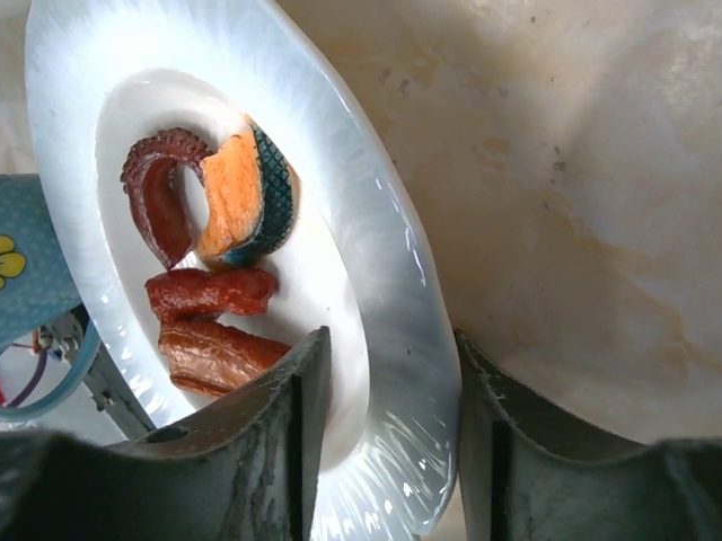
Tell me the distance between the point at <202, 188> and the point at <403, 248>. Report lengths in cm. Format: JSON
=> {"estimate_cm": 12}
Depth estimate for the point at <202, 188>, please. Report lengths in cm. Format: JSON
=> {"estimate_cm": 19}
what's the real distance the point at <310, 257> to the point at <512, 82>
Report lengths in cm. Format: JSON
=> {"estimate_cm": 9}
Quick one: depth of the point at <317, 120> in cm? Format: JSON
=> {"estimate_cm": 10}
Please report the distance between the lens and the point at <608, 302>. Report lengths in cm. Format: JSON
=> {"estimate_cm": 11}
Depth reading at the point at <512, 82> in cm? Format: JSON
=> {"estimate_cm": 11}
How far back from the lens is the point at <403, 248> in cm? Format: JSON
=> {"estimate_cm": 10}
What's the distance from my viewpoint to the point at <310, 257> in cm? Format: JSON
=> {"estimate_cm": 17}
